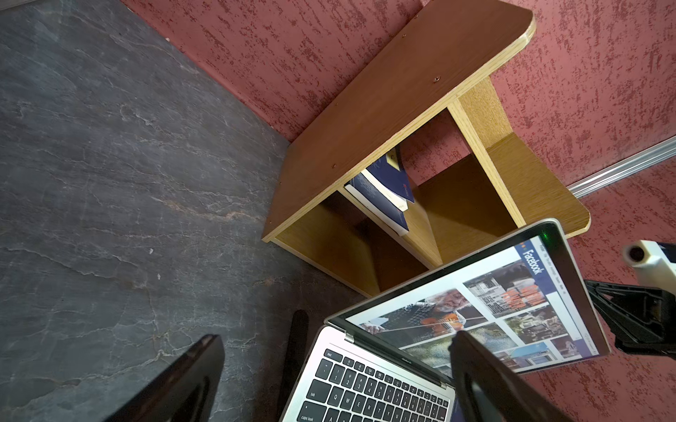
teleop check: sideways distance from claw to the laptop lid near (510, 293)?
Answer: right by 16.2 cm
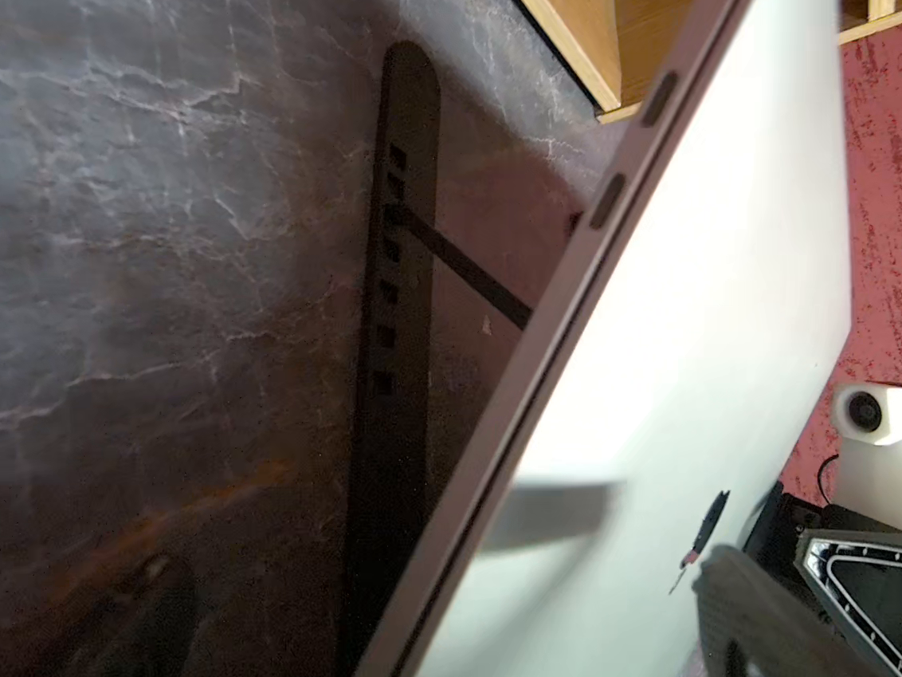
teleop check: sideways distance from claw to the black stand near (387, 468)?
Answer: left by 1.7 cm
